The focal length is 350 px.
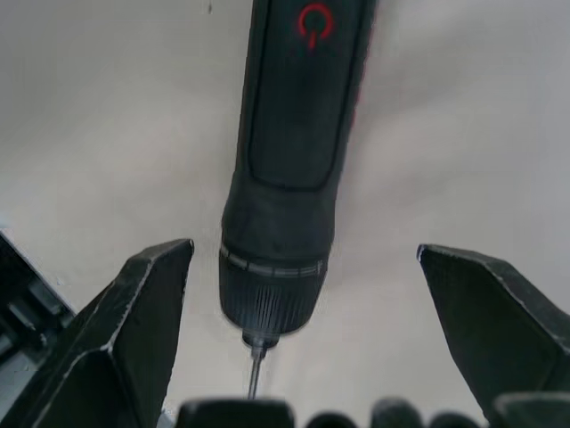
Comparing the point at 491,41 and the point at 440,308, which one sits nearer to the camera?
the point at 440,308

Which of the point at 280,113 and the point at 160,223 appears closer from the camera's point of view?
the point at 280,113

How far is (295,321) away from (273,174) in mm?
52

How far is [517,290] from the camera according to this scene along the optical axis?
0.223 ft

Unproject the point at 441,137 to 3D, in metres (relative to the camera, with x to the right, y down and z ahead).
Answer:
(0.056, -0.027, 0.128)

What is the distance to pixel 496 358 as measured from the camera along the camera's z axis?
0.071 meters

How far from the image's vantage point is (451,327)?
0.287 ft

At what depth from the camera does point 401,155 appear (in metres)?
0.130

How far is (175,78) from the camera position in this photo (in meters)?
0.125

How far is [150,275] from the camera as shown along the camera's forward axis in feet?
0.238

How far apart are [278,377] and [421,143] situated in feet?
0.417

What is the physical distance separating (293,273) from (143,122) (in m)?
0.080

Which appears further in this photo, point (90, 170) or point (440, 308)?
point (90, 170)

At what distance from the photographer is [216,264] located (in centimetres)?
14.9

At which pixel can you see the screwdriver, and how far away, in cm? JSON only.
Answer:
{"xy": [289, 170], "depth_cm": 10.4}

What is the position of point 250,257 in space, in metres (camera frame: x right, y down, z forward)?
(-0.012, 0.015, 0.112)

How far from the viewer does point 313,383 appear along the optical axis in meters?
0.171

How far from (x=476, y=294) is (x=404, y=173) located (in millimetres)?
64
